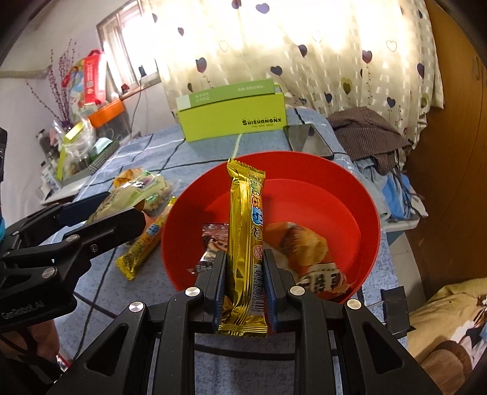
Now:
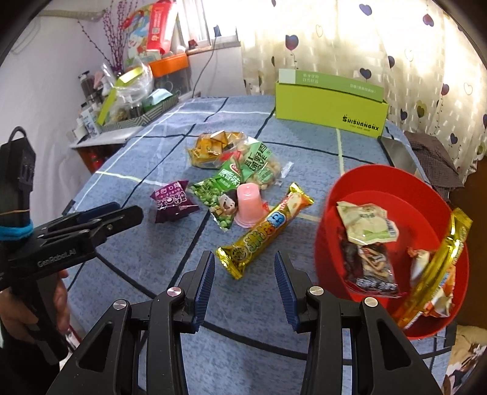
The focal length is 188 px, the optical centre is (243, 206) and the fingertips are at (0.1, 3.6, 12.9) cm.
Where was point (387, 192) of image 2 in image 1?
[275, 178]
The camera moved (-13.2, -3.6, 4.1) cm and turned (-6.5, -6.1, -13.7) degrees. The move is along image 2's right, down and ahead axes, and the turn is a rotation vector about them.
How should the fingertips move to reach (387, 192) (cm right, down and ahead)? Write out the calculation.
In image 1: (275, 178)
Lens distortion: too large to triangulate
Estimated depth: about 21.5 cm
Right of the camera: about 21.2 cm
Down from the camera: about -2.1 cm
From the fingertips = (right, down, depth) - fingertips = (21.2, -2.1, 21.5) - (0.1, 3.6, 12.9) = (21.1, -5.7, 8.6) cm
Between the fingers? no
